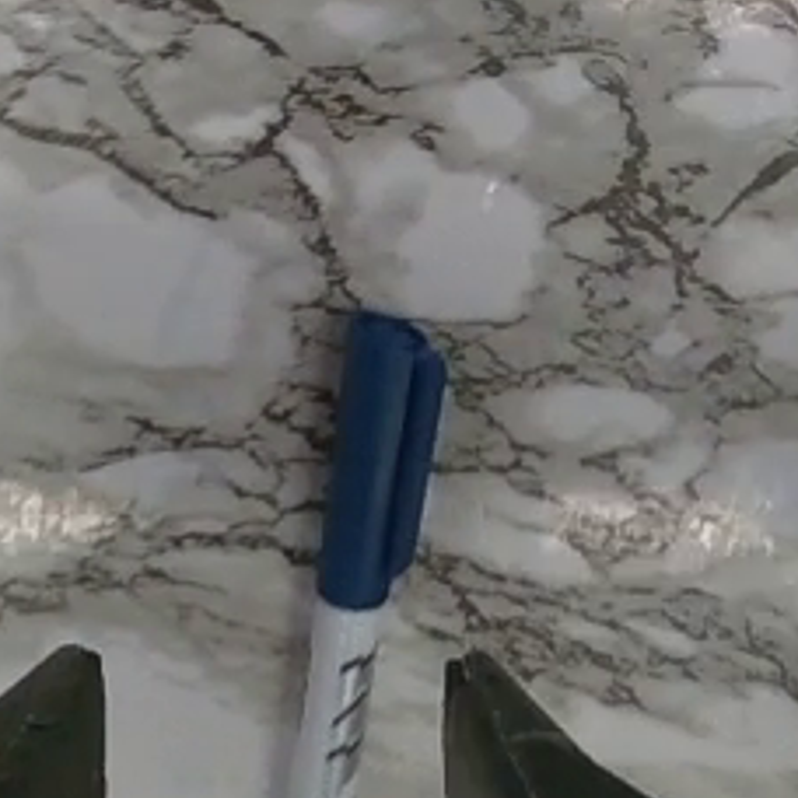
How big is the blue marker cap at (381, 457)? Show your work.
Real span: about 4.2 cm
Endpoints: (356, 611), (404, 324)
Span in pixels = sqrt((404 - 356)^2 + (611 - 324)^2) = 291 px
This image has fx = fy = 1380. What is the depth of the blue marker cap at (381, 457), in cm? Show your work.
Distance from the camera = focal length * real span / span in pixels = 1380 * 4.2 / 291 = 19.9 cm
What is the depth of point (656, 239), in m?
0.192
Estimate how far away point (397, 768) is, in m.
0.219
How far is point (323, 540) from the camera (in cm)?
19.9
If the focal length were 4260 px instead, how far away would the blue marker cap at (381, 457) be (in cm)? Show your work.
Distance from the camera = focal length * real span / span in pixels = 4260 * 4.2 / 291 = 61.5 cm
